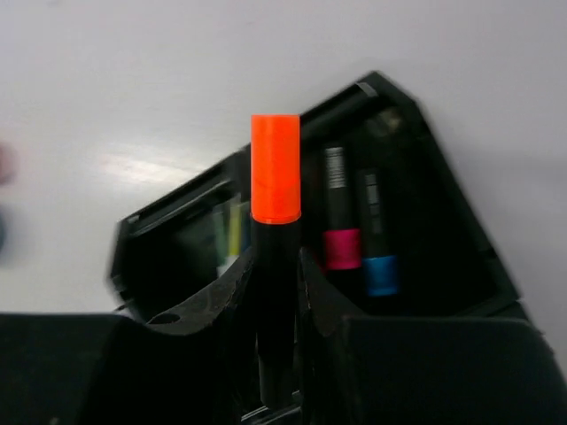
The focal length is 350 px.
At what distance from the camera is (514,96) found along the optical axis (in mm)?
276

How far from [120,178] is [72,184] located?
0.049 metres

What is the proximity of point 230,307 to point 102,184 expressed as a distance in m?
0.285

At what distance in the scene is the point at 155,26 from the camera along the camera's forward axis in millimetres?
297

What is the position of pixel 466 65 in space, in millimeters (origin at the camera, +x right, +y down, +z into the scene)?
(141, -116, 277)

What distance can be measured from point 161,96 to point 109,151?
0.069m

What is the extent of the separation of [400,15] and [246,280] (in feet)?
0.886

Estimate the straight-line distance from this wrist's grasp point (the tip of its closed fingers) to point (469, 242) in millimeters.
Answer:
139

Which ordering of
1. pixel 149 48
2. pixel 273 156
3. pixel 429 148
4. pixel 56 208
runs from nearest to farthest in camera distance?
pixel 273 156
pixel 429 148
pixel 149 48
pixel 56 208

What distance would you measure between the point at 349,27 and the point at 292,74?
0.059 meters

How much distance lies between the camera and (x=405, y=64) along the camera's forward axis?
28.1 cm

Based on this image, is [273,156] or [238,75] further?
[238,75]

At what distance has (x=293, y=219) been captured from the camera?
0.375 ft

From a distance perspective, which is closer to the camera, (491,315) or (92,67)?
(491,315)

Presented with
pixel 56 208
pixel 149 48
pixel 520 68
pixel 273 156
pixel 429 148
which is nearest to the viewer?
pixel 273 156

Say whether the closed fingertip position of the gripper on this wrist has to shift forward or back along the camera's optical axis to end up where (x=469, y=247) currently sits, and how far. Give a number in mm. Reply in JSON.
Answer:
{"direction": "forward", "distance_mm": 75}

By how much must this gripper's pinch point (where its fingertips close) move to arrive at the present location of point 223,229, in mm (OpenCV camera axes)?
(-52, -2, 149)

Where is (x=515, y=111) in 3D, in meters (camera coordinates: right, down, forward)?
(0.180, -0.080, 0.277)

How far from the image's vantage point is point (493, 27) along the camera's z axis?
273 millimetres

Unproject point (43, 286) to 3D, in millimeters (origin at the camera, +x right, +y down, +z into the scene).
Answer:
(-238, 73, 330)

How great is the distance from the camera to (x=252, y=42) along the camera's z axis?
0.291m

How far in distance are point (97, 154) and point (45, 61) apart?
0.310 feet

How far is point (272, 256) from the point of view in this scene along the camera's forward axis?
0.115 metres

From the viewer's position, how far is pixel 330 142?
0.912ft

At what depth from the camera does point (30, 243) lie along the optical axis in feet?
1.073

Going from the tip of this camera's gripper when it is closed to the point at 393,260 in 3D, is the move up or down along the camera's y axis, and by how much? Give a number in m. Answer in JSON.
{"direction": "down", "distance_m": 0.022}
